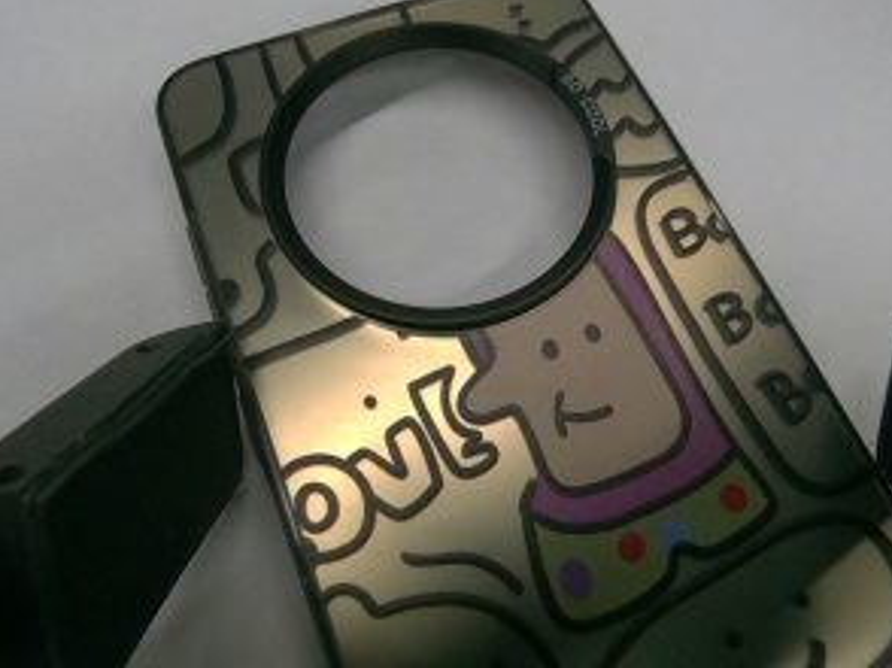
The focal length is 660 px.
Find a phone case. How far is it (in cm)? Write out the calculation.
Pixel: (574, 481)
Endpoints: (267, 471), (773, 302)
Size in the image = sqrt((773 - 267)**2 + (471 - 302)**2) = 533 px
Physical size ~ 7.6 cm
Distance from the camera = focal length * physical size / size in the image = 660 * 7.6 / 533 = 9.4 cm
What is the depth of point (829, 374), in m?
0.11
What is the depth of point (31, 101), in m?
0.12
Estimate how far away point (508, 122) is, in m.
0.12
